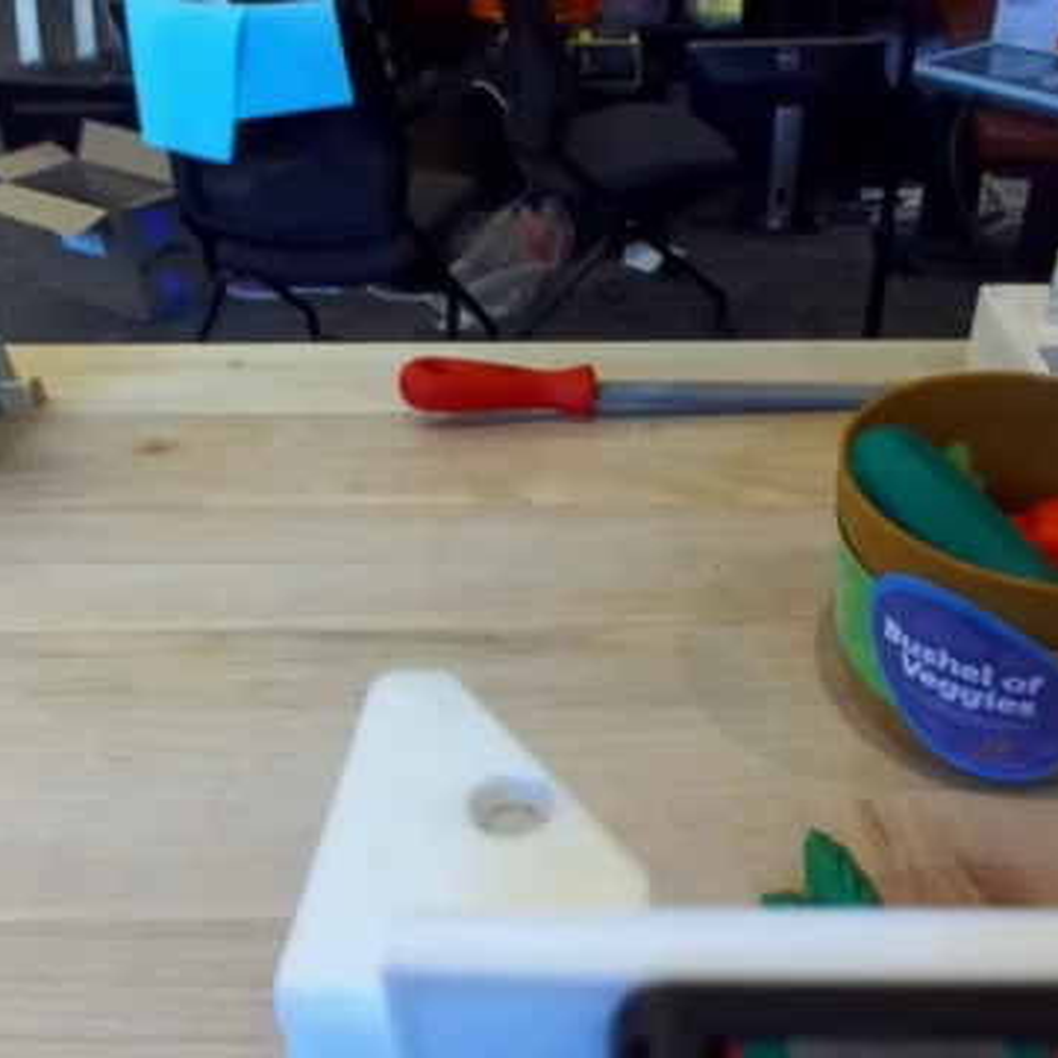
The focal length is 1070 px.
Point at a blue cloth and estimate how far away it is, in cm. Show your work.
Location: (233, 60)
Edge pixels: (136, 80), (348, 80)
Apparent size = 348 − 136 = 212 px
Actual size ≈ 31.8 cm
Depth = focal length × actual size ÷ apparent size = 1070 × 31.8 ÷ 212 = 160.5 cm
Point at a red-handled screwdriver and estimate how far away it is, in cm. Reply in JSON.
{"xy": [451, 386], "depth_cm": 56.5}
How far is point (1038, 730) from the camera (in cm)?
34.7
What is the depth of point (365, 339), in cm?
253.1
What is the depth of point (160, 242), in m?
2.74
